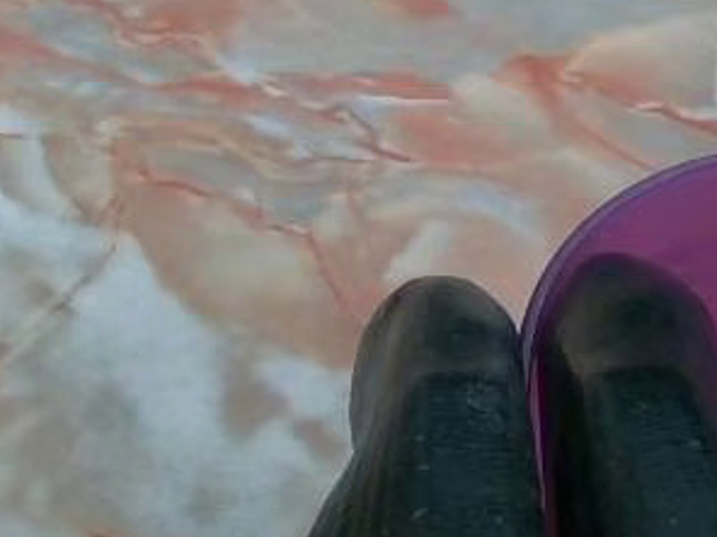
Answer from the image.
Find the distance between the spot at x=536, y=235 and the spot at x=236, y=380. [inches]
Roughly 3.0 inches in a straight line.
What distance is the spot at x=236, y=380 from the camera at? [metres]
Depth: 0.200 metres.
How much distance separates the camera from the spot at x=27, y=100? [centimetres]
Maybe 25.0 centimetres.
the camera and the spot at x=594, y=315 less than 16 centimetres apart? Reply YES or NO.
YES
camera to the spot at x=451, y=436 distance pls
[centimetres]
Roughly 6.8 centimetres from the viewpoint.
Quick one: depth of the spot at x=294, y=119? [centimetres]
The spot at x=294, y=119 sits about 24.9 centimetres away.
